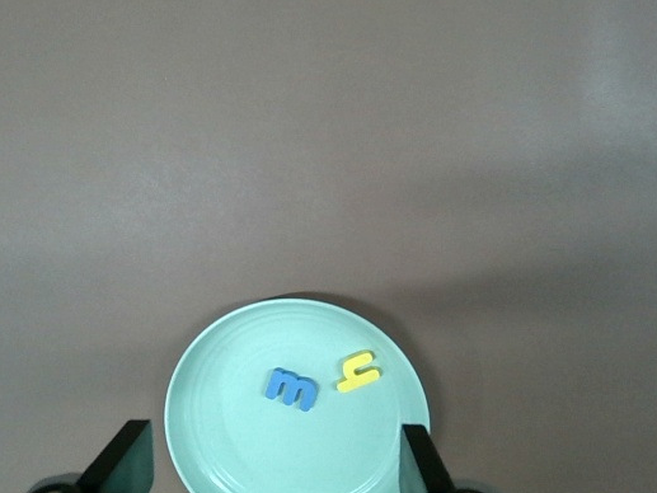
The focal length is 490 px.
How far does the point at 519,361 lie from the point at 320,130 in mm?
229

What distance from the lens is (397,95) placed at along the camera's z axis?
0.361 m

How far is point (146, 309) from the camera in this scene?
383 millimetres

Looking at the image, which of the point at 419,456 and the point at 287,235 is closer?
the point at 419,456

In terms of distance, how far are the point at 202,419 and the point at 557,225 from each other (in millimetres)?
308

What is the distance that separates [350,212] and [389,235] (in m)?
0.034

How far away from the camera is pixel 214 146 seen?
1.211ft

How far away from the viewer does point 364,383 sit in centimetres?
36.9

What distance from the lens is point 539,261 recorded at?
0.368 m

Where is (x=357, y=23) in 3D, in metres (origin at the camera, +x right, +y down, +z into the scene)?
(0.020, -0.158, 0.357)

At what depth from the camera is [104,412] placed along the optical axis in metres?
0.393

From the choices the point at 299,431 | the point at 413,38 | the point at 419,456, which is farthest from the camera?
the point at 299,431

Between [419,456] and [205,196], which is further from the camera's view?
[205,196]

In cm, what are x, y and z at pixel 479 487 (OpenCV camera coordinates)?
(12.0, 19.2, 38.7)

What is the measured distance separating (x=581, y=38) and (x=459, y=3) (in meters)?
0.088

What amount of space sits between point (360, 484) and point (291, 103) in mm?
299

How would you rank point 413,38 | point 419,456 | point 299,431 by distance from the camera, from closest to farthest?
point 419,456 → point 413,38 → point 299,431

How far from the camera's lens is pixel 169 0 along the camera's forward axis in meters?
0.360

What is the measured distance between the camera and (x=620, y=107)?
1.168 ft

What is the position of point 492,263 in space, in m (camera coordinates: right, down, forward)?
(0.121, 0.013, 0.369)

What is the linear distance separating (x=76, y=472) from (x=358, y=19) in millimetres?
426

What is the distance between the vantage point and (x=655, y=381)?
373 millimetres
